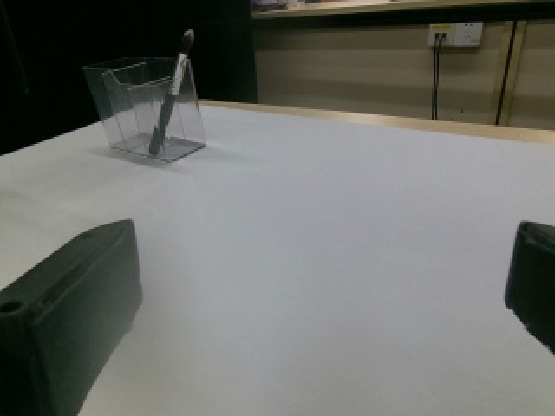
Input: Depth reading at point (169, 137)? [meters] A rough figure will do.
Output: 0.42 meters
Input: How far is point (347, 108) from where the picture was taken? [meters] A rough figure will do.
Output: 1.62 meters
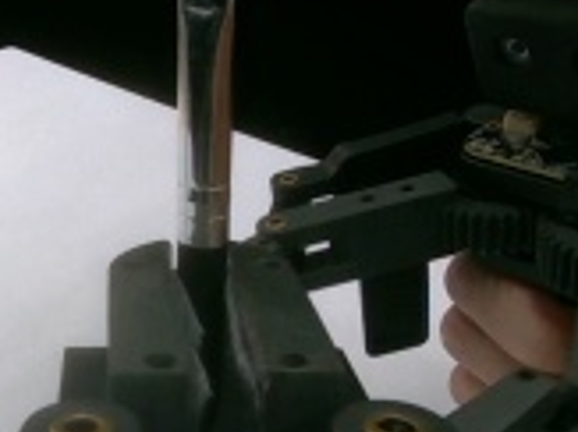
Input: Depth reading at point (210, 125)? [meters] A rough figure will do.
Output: 0.09 meters
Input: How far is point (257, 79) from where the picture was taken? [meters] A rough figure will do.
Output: 1.06 meters
